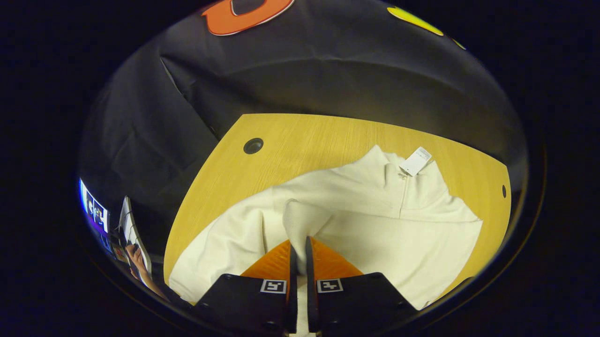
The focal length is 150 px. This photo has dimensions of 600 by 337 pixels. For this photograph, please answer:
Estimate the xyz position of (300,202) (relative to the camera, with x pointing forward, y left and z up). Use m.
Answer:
(0.229, 0.002, -0.054)

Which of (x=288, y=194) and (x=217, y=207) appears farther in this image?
(x=217, y=207)

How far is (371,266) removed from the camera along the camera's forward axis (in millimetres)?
157

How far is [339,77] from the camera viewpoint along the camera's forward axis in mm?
266

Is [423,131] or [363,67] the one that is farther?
[423,131]

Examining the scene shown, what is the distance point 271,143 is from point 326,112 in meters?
0.18

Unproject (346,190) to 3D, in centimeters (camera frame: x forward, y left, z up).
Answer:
(23.4, -7.2, -3.4)

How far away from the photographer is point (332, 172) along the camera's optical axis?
0.26 metres

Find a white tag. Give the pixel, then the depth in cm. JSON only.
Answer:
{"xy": [416, 160], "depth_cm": 24.6}

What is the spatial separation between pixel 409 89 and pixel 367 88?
0.346ft

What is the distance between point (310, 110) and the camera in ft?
1.28

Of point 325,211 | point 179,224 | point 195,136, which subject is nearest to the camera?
point 325,211

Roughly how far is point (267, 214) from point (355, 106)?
34.4 cm

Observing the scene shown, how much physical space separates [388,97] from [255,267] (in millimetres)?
409

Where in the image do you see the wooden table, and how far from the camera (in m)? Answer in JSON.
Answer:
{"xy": [300, 135], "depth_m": 0.347}

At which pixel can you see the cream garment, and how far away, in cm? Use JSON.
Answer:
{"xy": [375, 219], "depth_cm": 19.9}

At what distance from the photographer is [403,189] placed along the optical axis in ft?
0.74

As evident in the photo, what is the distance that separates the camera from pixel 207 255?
19.2 cm

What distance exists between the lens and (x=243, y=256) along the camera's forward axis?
18.4 cm

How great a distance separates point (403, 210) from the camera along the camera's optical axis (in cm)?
20.0
